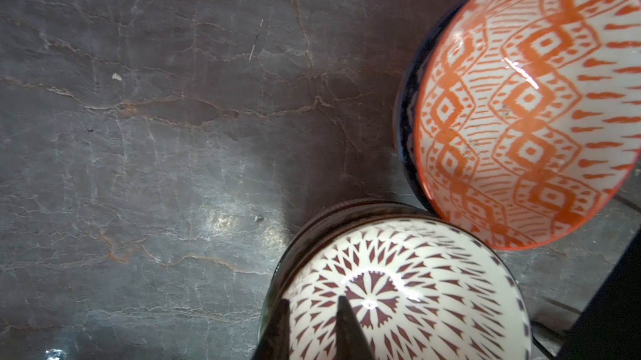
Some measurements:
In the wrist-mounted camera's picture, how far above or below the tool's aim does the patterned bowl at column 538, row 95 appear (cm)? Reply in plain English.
About 5.6 cm up.
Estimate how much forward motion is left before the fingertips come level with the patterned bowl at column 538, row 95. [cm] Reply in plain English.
Roughly 8.6 cm.
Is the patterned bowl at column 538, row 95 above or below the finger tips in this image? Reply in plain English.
The patterned bowl at column 538, row 95 appears above the finger tips in the image.
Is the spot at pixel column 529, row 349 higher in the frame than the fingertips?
No.
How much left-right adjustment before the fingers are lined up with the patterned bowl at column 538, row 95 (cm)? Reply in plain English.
13.2 cm right, more or less.
